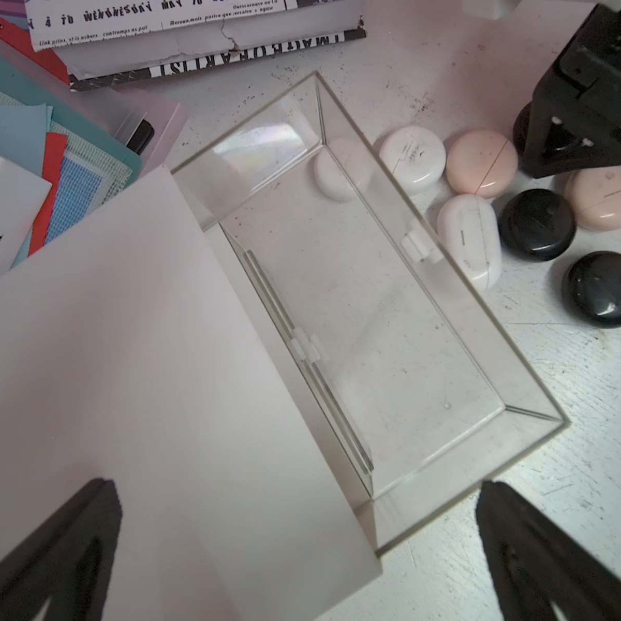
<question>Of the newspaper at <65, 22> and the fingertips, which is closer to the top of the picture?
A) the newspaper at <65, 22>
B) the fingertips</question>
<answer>A) the newspaper at <65, 22></answer>
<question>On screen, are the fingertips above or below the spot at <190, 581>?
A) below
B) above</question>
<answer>B) above</answer>
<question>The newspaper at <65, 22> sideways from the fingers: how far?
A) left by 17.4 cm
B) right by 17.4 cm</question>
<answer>A) left by 17.4 cm</answer>
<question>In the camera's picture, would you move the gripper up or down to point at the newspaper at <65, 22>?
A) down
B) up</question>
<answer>B) up</answer>
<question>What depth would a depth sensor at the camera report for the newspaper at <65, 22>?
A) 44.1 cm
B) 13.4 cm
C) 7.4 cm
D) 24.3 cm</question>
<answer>D) 24.3 cm</answer>
